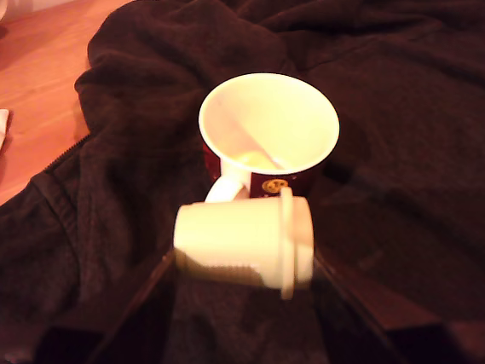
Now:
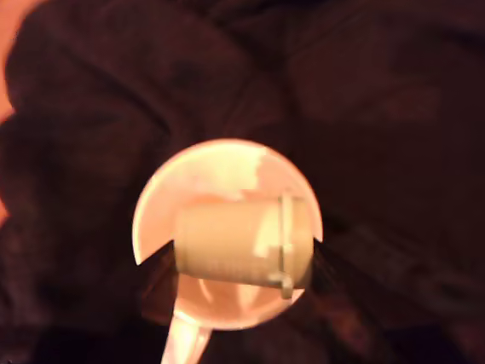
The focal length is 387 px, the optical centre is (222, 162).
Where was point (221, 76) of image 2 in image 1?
[261, 59]
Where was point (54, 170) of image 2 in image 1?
[126, 104]
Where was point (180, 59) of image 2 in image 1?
[231, 45]
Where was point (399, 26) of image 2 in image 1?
[396, 53]
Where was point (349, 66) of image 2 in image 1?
[358, 73]
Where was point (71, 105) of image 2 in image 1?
[143, 66]
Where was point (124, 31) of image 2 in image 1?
[191, 24]
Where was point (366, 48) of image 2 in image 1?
[371, 64]
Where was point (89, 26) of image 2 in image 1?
[165, 19]
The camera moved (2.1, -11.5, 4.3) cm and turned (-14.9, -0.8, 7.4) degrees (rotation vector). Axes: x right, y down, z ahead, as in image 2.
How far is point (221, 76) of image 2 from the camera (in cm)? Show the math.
In image 1: (261, 59)
Lens distortion: small
Without the rotation = (261, 59) rotated by (14.9, 0.8, -7.4) degrees = (249, -65)
Disparity in y = -65 - 76 = -141 px
Pixels from centre = -65 - 162 = -227 px
Depth = (focal length * move down - pixels from centre * move ahead) / disparity = (387 * (-11.5) - (-227) * 4.3) / (-141) = (-4450.5 - (-976.1)) / (-141) = -3474.4 / (-141) = 24.6 cm
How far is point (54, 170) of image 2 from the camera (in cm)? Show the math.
In image 1: (126, 104)
Lens distortion: small
Without the rotation = (126, 104) rotated by (14.9, 0.8, -7.4) degrees = (111, 9)
Disparity in y = 9 - 170 = -161 px
Pixels from centre = 9 - 162 = -153 px
Depth = (focal length * move down - pixels from centre * move ahead) / disparity = (387 * (-11.5) - (-153) * 4.3) / (-161) = (-4450.5 - (-657.9)) / (-161) = -3792.6 / (-161) = 23.6 cm
